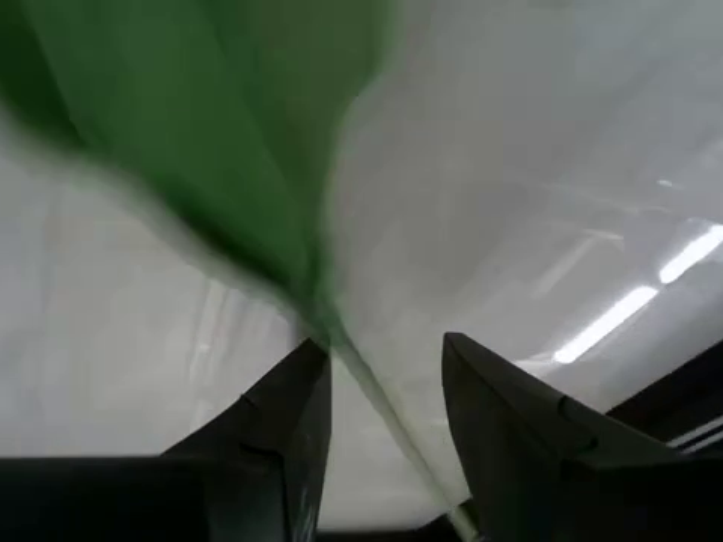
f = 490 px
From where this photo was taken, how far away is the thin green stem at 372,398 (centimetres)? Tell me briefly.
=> The z-distance from the camera to the thin green stem at 372,398 is 16.0 cm.
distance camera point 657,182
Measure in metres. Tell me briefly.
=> Point 657,182 lies at roughly 0.105 m from the camera.
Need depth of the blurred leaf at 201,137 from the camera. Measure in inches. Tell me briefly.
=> The distance between the lens and the blurred leaf at 201,137 is 3.2 in.
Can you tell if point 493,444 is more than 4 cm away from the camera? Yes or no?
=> Yes.
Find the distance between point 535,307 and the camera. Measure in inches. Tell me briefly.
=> Measured from the camera, point 535,307 is 5.3 in away.
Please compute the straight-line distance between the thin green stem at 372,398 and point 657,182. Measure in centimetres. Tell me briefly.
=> The distance separating the thin green stem at 372,398 and point 657,182 is roughly 10.1 cm.
